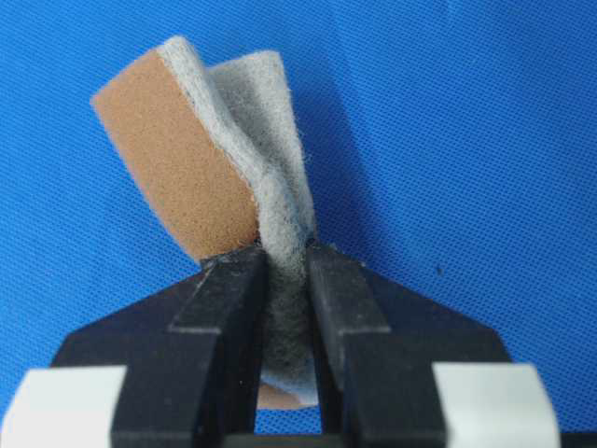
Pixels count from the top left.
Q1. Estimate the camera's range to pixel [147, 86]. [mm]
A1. about 163 mm

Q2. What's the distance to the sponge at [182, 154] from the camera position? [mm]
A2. about 162 mm

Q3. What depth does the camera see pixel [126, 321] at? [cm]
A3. about 8.9 cm

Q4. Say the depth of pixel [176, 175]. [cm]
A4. about 16.3 cm

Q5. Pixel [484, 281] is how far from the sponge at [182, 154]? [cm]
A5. about 10.4 cm

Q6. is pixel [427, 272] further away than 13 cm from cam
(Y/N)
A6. Y

